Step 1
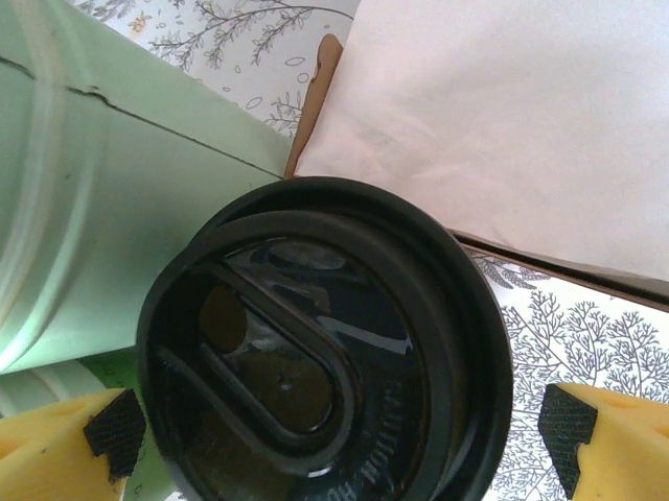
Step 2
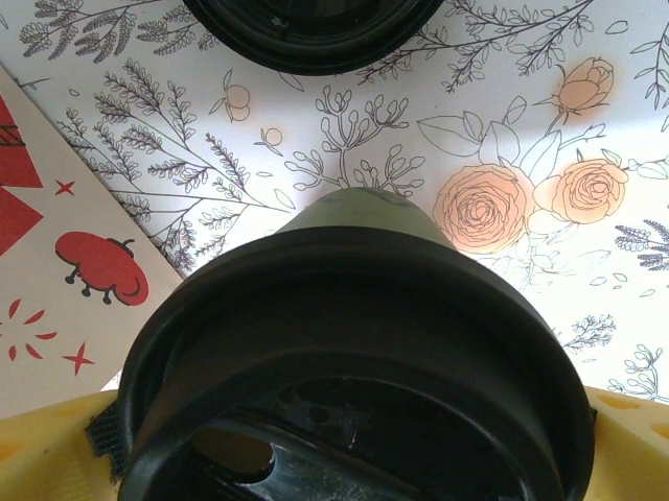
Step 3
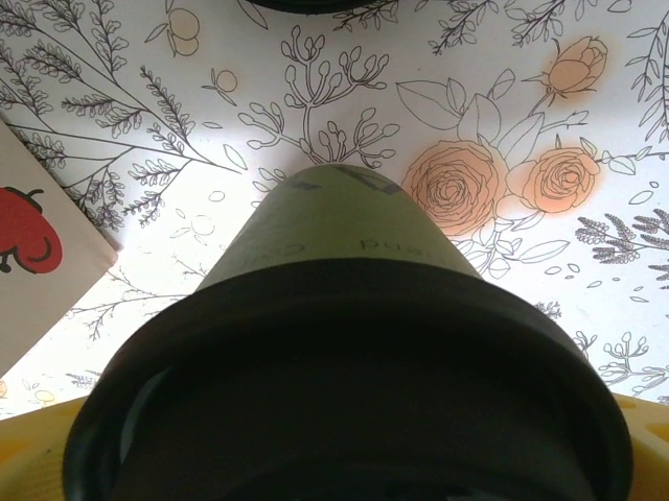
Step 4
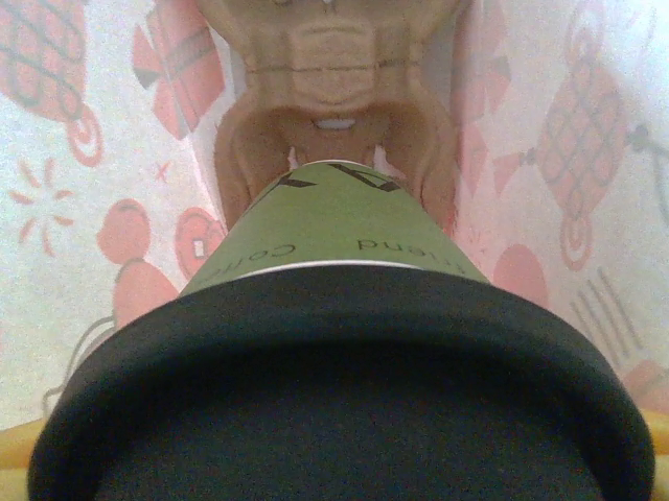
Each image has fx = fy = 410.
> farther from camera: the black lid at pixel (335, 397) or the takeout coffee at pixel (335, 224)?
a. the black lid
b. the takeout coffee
b
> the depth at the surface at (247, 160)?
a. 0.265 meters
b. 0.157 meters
b
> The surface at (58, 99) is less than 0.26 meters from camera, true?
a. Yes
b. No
a
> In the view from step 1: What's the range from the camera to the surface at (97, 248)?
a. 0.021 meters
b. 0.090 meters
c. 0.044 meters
b
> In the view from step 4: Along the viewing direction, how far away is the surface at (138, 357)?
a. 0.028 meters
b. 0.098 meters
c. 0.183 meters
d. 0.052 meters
d
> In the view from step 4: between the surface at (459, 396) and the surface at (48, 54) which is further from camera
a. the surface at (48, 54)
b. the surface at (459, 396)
a
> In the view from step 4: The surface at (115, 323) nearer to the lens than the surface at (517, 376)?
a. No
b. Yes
a
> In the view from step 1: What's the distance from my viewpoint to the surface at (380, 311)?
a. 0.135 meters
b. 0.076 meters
b
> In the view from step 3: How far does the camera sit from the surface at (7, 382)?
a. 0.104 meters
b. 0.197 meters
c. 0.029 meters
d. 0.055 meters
b
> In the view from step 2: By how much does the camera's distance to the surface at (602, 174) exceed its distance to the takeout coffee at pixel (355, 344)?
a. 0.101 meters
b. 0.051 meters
a
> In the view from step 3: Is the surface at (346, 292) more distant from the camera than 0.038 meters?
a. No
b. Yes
b
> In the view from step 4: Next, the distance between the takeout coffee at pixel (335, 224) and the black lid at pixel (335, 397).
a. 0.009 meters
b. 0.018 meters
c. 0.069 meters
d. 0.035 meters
d
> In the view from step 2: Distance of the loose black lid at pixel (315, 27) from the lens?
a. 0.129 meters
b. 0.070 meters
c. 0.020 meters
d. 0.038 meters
a
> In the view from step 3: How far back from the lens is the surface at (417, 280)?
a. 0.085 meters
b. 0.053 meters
b
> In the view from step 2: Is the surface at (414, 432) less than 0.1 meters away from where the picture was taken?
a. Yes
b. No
a
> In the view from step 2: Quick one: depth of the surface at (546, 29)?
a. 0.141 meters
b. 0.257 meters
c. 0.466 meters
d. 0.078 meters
a
